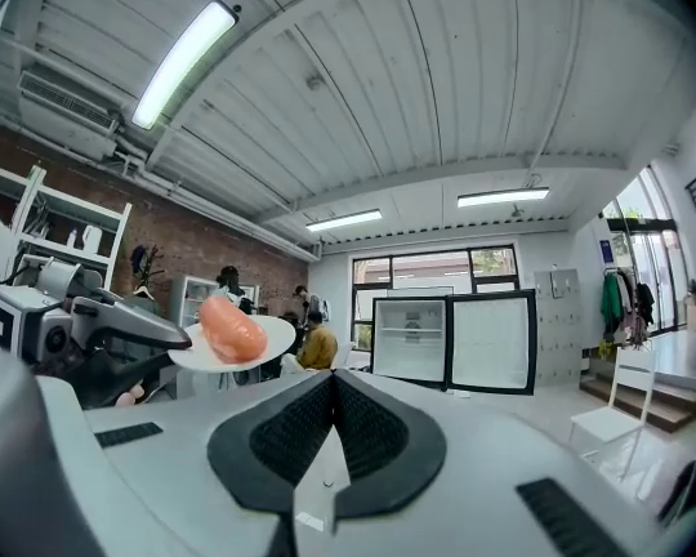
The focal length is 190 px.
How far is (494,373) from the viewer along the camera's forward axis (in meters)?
0.70

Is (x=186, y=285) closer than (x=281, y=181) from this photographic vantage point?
Yes

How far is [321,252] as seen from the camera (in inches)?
187.97

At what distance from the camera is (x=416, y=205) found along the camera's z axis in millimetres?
2983

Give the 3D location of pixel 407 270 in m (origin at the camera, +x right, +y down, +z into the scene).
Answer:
(1.323, -0.182, 4.222)

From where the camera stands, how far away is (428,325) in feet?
3.88

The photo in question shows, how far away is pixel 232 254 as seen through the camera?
2964mm

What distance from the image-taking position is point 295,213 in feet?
9.46

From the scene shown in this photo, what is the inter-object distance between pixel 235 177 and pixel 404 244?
11.049ft

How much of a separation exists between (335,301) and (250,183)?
305.6cm

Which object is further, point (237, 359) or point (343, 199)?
point (343, 199)

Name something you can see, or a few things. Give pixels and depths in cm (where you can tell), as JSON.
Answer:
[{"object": "plate", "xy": [270, 333]}, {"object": "fridge", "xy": [409, 342], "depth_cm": 120.5}]

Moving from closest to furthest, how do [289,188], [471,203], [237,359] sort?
[237,359]
[471,203]
[289,188]

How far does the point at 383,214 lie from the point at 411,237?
3.235 feet

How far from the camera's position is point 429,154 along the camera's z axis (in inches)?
75.81

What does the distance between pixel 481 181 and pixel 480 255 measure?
1959 millimetres

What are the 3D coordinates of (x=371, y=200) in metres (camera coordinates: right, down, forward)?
(0.382, -1.214, 2.908)

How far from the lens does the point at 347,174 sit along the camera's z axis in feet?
7.68
